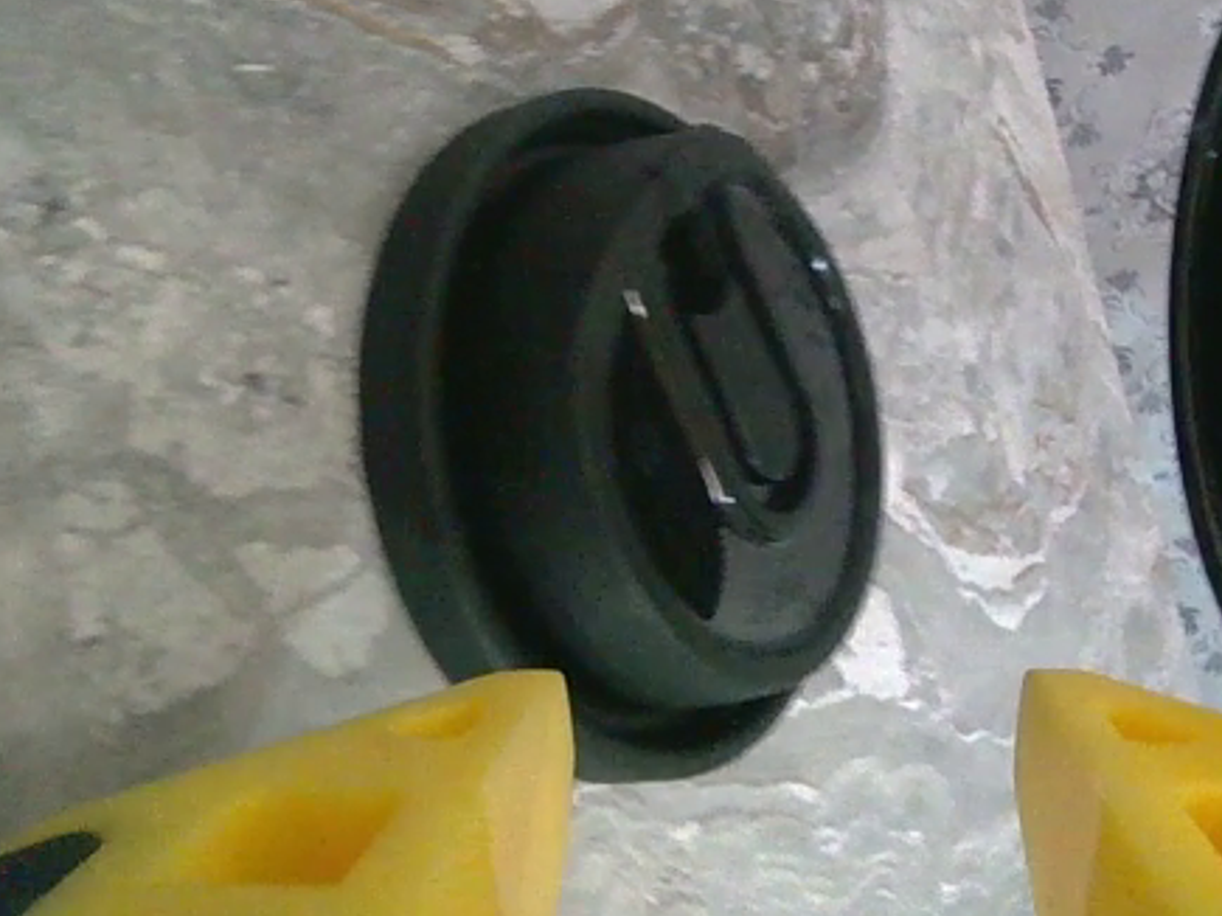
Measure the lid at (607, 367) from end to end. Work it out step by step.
Real span ≈ 8.4 cm
Opposite edges: (553, 97), (688, 772)
Span in the image = sqrt((688 - 553)^2 + (772 - 97)^2) = 688 px
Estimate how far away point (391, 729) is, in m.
0.078
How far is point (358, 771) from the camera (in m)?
0.072
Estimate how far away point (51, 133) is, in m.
0.092
